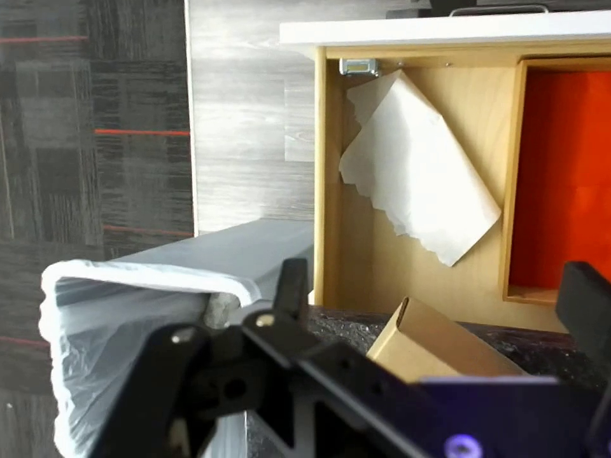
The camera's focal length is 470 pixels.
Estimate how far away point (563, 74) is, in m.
0.517
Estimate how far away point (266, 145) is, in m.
1.429
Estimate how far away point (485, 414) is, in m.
0.086
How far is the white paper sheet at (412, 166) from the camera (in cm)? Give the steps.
Real size ≈ 13.1 cm
Endpoints: (372, 203), (451, 132)
Size in pixels = √((451 − 372)² + (203 − 132)²) = 106 px
Depth = focal length × real size ÷ size in pixels = 470 × 13.1 ÷ 106 = 58.1 cm
